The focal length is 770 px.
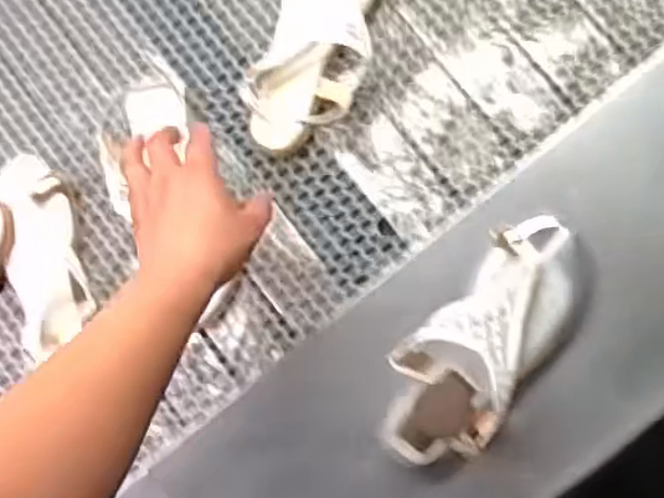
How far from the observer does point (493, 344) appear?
0.61 m

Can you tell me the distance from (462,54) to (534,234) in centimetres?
19.9

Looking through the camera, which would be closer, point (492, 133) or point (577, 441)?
point (577, 441)

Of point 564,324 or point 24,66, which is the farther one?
point 24,66

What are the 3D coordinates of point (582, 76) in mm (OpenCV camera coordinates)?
(230, -155, 717)

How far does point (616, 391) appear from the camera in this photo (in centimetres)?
63.8

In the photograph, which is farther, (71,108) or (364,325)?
(71,108)

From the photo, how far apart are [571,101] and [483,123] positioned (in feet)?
0.27

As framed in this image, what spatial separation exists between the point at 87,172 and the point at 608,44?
512 mm

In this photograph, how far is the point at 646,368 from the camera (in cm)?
64.1

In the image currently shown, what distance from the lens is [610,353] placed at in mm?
642

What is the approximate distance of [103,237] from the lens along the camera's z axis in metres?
0.77

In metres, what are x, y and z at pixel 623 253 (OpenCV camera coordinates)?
(0.250, 0.005, 0.652)

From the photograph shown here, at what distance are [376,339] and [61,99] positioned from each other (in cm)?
40.9

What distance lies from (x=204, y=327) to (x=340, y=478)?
193mm

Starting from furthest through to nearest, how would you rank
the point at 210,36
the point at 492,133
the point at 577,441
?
the point at 210,36, the point at 492,133, the point at 577,441

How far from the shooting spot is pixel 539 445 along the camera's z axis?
628mm

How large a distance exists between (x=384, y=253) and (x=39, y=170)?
0.35 meters

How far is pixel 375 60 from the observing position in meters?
0.76

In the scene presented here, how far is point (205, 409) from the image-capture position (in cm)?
71.5

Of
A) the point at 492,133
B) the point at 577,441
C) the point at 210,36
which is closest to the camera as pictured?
the point at 577,441

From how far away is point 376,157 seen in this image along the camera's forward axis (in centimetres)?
73.9

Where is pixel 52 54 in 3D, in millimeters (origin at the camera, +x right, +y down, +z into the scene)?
(-281, -193, 827)
